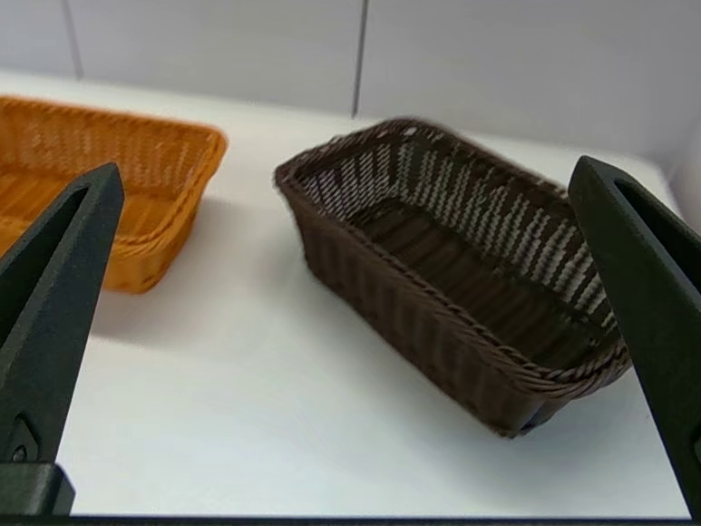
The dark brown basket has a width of 18.1 centimeters.
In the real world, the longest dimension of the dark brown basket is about 28.1 centimeters.
